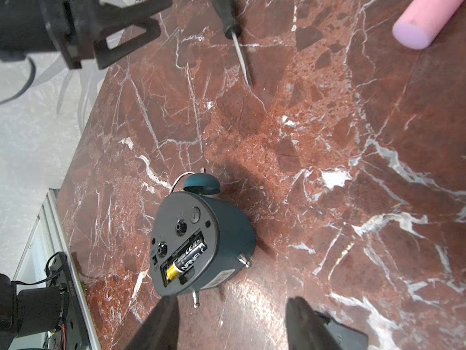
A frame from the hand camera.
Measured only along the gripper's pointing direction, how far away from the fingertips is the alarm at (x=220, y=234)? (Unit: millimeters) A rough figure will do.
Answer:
83
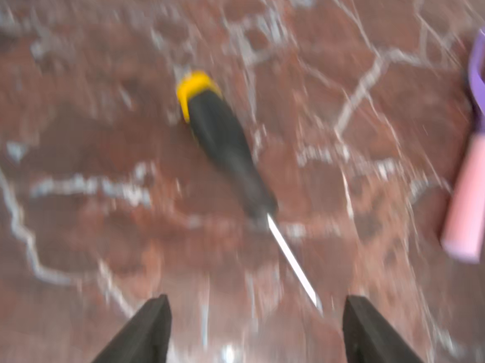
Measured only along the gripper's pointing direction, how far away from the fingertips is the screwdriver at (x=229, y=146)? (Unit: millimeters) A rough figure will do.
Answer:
77
